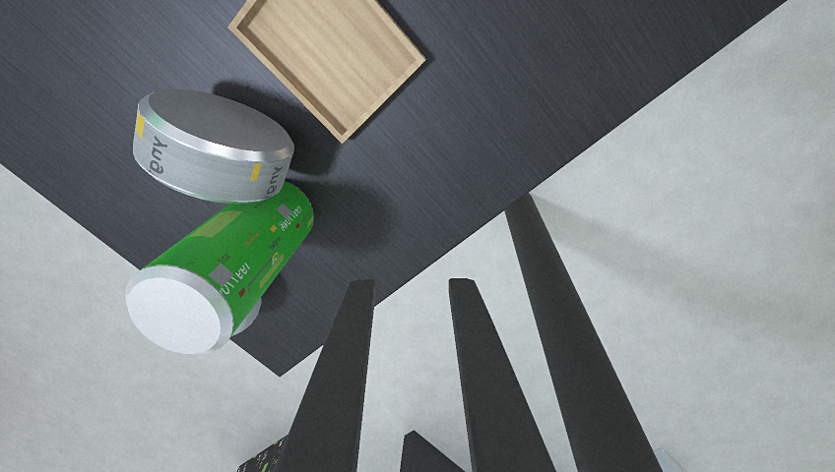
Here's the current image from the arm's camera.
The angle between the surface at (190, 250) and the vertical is 0 degrees.
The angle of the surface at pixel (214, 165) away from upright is 65 degrees.
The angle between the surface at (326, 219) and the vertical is 90 degrees.
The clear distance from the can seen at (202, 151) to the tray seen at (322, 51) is 2 cm.
